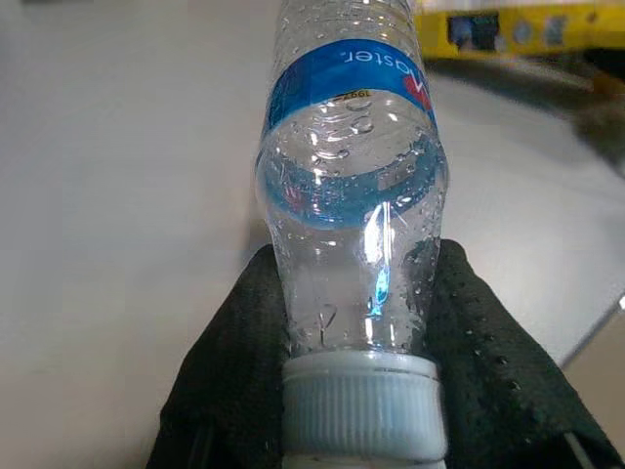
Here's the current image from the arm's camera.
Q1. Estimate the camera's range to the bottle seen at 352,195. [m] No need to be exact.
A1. Approx. 0.08 metres

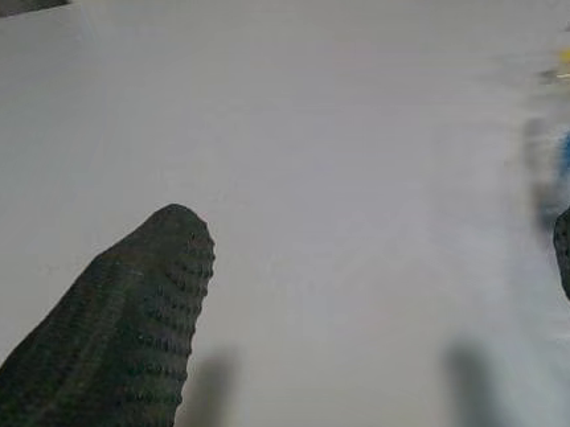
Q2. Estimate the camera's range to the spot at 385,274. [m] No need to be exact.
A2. Approx. 0.21 metres

